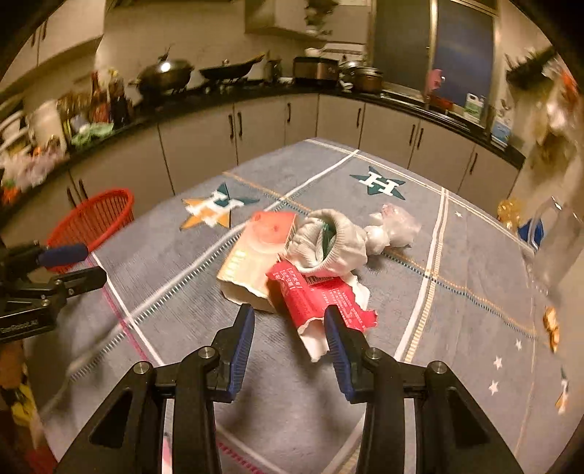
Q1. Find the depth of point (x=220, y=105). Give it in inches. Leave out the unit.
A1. 32.6

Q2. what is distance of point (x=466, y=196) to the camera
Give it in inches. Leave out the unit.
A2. 40.6

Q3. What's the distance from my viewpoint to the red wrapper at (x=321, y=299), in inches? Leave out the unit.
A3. 6.0

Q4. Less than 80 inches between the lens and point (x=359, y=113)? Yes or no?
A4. Yes.

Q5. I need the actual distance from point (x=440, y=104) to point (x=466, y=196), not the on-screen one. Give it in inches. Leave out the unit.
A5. 30.9

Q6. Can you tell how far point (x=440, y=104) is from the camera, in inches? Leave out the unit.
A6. 44.4

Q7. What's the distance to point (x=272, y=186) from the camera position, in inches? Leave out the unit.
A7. 12.7

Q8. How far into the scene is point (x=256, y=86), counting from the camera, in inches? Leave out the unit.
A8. 43.5

